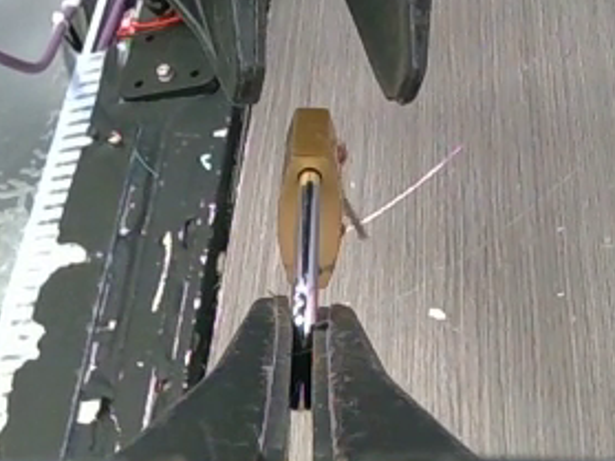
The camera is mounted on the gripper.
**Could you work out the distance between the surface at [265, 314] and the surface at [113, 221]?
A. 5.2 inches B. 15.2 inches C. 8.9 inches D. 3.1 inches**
B. 15.2 inches

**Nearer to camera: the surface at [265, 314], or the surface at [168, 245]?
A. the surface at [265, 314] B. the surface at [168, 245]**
A. the surface at [265, 314]

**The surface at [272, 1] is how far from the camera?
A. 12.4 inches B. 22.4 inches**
B. 22.4 inches

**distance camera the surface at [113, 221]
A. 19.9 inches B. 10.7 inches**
A. 19.9 inches

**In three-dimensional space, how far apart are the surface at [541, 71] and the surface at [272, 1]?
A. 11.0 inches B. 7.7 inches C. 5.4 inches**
B. 7.7 inches

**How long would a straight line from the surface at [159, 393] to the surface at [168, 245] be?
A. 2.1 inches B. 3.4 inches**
B. 3.4 inches

